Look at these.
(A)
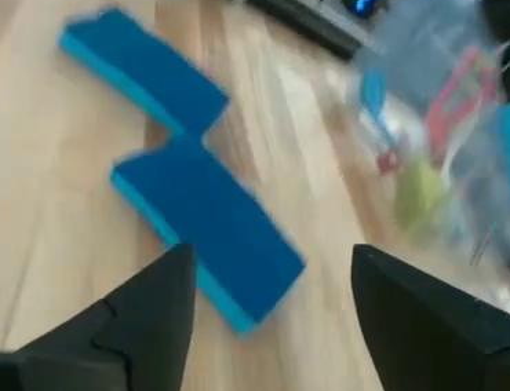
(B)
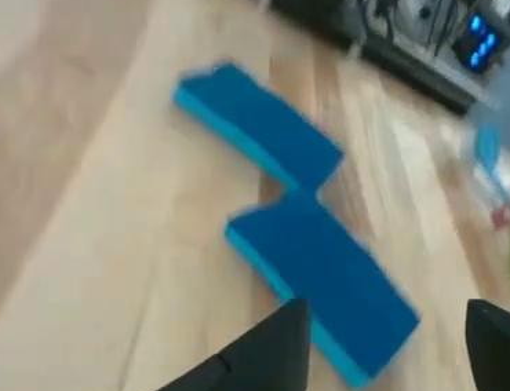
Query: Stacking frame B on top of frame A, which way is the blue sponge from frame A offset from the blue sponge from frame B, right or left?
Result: Left.
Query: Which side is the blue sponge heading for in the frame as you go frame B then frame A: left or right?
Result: Left.
